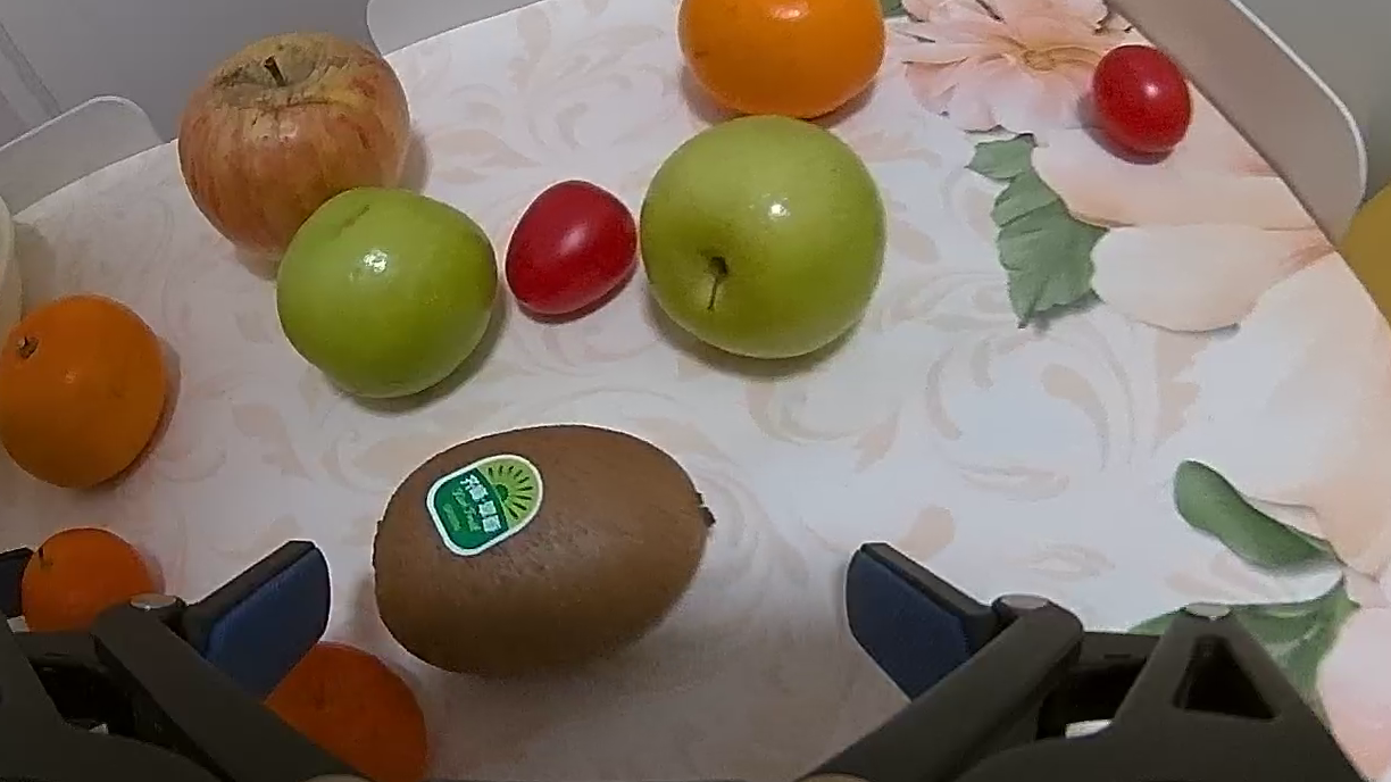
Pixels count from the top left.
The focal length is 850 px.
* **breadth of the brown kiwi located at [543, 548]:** 6.5 centimetres
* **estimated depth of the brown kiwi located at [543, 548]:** 14.6 centimetres
